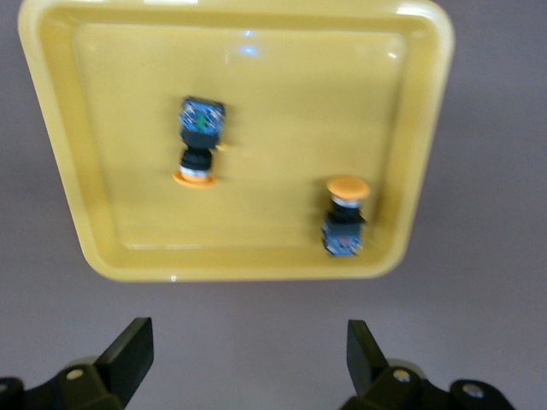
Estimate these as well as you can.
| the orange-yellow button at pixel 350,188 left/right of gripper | Right |
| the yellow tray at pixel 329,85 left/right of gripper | Right |
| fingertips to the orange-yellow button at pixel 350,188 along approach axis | 16.9 centimetres |
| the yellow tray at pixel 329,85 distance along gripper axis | 15.4 centimetres |
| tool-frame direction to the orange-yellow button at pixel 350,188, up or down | Up |
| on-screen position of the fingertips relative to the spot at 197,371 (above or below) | Above |
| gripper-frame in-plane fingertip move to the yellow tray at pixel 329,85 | 6.1 centimetres right, 15.3 centimetres up |
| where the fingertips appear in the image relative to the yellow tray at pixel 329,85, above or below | Below |
